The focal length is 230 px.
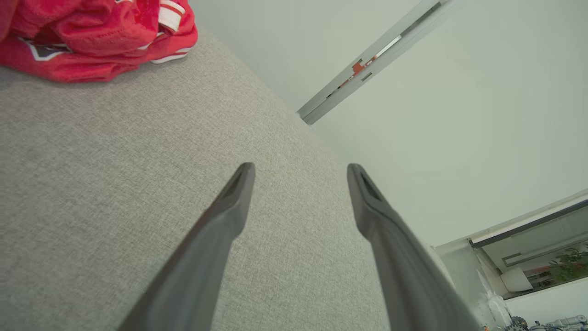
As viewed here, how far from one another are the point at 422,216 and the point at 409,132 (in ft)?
1.568

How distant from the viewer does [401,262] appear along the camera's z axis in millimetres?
62

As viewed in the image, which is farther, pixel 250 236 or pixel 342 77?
pixel 342 77

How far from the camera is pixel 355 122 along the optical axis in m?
0.777

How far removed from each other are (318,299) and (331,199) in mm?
143

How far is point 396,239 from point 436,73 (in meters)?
0.751

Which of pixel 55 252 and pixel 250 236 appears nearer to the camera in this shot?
pixel 55 252

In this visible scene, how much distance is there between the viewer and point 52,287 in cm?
10.8

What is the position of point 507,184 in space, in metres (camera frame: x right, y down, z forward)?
(0.844, 0.102, 0.857)

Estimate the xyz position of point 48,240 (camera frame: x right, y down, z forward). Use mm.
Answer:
(-135, 45, 115)

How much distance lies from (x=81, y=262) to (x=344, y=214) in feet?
0.963

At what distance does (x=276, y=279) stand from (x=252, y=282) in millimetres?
26

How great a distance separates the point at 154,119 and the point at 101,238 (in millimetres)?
107

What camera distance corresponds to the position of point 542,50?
1.884 ft

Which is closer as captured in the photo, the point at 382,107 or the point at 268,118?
the point at 268,118

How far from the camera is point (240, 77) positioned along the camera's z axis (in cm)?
35.3

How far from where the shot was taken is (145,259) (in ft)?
0.466

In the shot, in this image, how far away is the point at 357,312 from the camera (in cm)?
24.9

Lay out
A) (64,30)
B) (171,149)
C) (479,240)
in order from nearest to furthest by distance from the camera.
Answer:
(64,30), (171,149), (479,240)

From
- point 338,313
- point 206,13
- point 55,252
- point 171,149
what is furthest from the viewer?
point 206,13

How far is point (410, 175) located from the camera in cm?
88.6

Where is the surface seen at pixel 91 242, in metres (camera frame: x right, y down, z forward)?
(-0.120, 0.050, 0.128)

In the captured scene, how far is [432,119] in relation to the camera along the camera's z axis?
0.738 m
